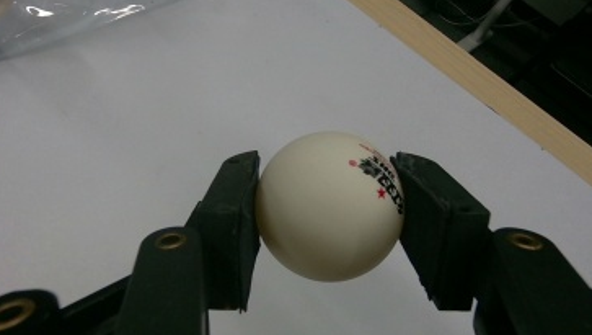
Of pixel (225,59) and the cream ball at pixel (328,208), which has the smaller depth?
The cream ball at pixel (328,208)
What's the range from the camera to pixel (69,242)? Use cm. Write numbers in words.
Twenty centimetres
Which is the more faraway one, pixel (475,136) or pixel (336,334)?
Pixel (475,136)
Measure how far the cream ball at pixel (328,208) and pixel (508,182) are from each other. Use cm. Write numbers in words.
Twenty-eight centimetres
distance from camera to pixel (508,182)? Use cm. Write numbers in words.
Thirty centimetres
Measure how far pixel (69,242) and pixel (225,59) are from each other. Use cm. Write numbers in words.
Eighteen centimetres
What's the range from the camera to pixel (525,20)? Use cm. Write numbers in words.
One hundred fifty centimetres
